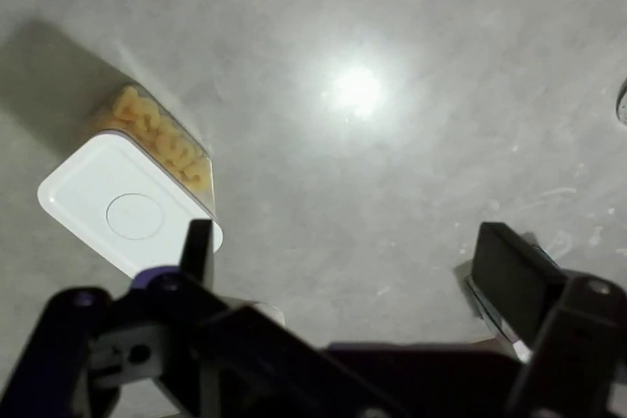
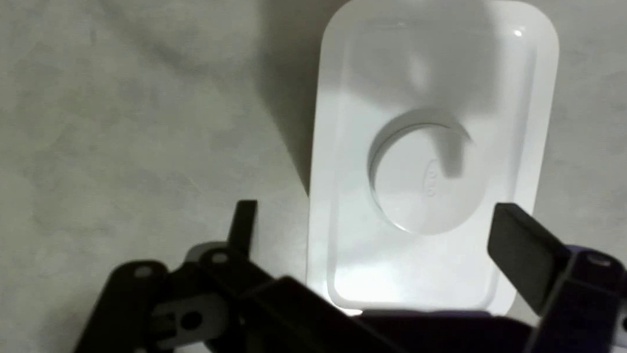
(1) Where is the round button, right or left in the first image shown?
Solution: Left
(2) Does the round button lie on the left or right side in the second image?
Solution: Right
